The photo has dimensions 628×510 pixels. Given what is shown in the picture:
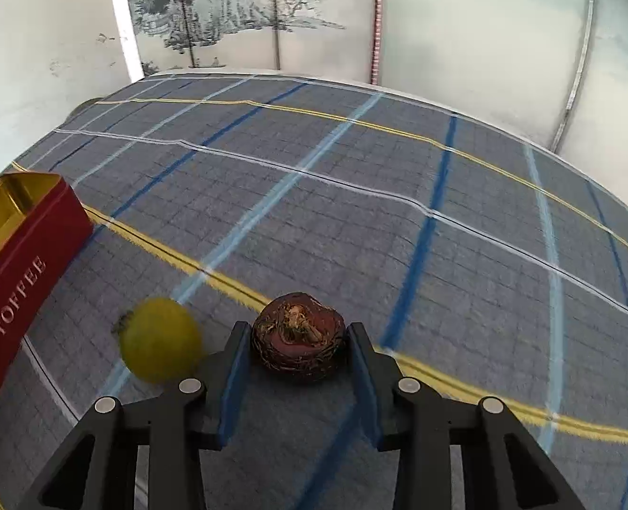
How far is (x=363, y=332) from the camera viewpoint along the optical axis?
0.356 ft

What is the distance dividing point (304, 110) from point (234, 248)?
0.206 meters

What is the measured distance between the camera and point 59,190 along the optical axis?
135mm

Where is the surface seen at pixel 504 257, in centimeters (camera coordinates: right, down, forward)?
(12.5, 0.1, 16.2)

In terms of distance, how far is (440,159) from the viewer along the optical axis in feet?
0.763

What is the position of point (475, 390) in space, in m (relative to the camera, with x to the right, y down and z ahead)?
(0.076, 0.063, 0.110)

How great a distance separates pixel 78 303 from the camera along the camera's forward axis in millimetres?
133

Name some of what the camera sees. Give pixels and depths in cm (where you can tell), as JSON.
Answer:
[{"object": "wrinkly brown fruit", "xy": [299, 337], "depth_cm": 10.3}, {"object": "round yellow-green fruit", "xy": [160, 339], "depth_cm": 9.7}, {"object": "checked tablecloth", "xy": [395, 219], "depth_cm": 18.1}, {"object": "red tin", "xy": [2, 313]}]

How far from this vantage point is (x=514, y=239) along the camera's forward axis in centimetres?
17.2

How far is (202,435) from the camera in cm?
6.1

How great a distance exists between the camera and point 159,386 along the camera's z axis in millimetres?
110

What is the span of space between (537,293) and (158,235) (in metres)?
0.246

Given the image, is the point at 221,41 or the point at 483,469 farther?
the point at 221,41

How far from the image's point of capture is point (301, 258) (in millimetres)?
159

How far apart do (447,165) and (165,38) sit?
5.026 ft

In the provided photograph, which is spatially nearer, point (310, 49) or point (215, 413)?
point (215, 413)

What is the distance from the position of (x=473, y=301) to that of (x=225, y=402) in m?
0.133
